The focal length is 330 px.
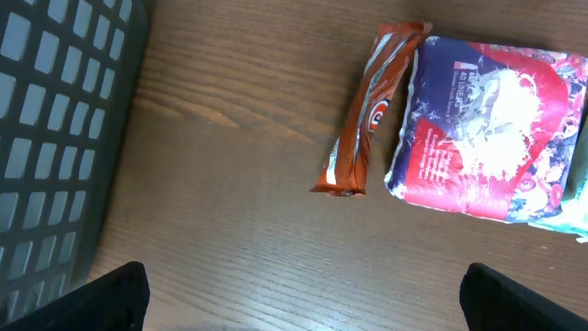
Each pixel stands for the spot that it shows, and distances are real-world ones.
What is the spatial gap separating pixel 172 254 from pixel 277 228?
0.360ft

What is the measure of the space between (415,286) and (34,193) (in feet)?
1.027

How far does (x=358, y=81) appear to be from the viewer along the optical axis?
0.317 meters

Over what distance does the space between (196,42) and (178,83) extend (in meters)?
0.048

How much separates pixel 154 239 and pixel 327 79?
0.771 ft

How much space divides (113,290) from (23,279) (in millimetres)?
232

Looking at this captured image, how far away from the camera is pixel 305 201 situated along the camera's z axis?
0.314 metres

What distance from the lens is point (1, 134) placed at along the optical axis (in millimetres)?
206

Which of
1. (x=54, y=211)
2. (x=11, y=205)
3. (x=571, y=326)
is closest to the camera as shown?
(x=571, y=326)

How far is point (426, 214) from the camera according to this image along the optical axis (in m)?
0.296

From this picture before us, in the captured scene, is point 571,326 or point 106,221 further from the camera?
point 106,221

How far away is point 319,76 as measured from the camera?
0.323 m

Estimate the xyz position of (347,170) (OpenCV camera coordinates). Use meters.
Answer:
(0.043, 0.004, 0.265)

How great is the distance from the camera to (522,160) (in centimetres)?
23.0

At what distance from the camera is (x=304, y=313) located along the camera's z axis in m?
0.304

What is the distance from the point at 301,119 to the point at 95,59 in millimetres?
183

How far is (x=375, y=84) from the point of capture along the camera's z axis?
0.913ft

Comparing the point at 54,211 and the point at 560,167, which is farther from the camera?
the point at 54,211

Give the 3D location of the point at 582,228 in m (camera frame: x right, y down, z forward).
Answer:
(0.221, 0.048, 0.243)

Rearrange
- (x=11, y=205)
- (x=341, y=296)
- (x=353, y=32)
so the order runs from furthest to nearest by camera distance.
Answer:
(x=353, y=32) → (x=341, y=296) → (x=11, y=205)

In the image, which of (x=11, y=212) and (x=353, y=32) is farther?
(x=353, y=32)

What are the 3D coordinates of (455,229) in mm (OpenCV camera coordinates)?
(146, 57, 290)

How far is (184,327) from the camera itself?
0.320 meters
